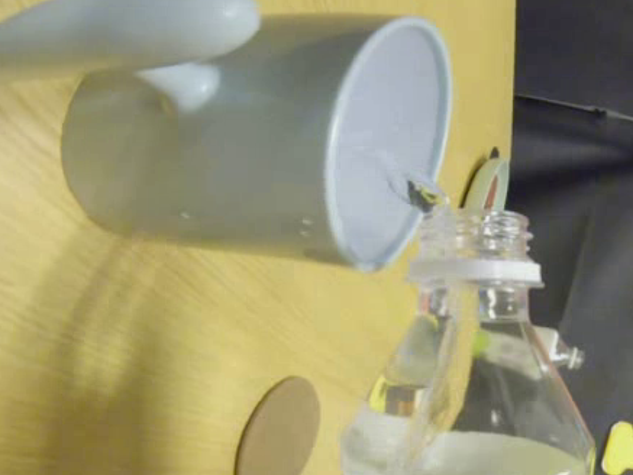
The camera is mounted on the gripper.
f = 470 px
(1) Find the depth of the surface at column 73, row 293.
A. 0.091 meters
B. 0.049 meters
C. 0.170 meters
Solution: C.
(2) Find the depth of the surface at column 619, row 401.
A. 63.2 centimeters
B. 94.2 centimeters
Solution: A.
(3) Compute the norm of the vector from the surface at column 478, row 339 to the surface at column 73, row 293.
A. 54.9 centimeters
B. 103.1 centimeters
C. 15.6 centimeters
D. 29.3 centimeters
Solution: C.
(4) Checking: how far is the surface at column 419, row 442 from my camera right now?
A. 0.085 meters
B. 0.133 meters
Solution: A.
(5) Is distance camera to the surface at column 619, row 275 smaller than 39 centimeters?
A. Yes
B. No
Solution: B.
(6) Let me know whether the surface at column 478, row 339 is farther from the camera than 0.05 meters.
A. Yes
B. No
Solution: A.
